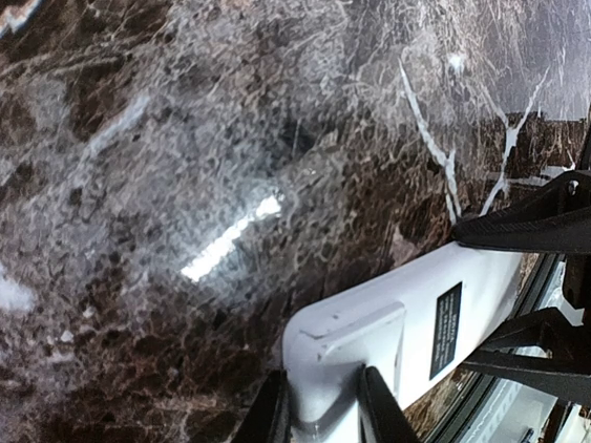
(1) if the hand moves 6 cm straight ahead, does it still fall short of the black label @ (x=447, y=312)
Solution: no
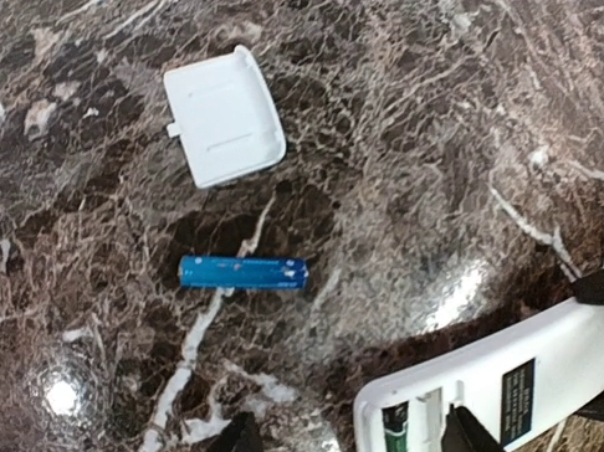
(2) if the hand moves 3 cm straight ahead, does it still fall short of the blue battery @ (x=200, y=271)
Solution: yes
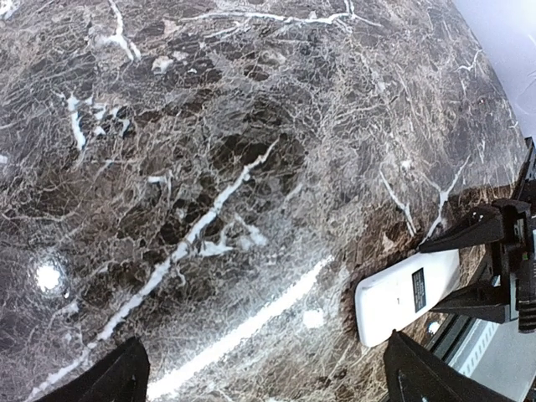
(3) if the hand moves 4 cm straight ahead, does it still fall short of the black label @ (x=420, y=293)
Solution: yes
